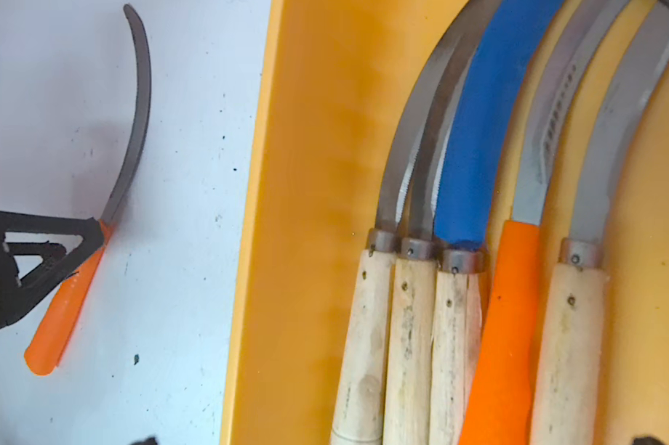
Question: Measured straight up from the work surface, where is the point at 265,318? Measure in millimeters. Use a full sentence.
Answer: Measured up from the work surface, the point at 265,318 is at 60mm.

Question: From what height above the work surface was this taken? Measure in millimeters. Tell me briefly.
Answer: The lens's height over the work surface is 209mm.

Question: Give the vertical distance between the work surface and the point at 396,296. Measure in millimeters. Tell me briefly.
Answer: The point at 396,296 is 23mm above the work surface.

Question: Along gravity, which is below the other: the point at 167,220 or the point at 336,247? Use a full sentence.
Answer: Of the point at 167,220 and the point at 336,247, the point at 167,220 is lower.

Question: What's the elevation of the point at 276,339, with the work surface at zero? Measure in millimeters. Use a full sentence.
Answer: Relative to the work surface, the height of the point at 276,339 is 53mm.

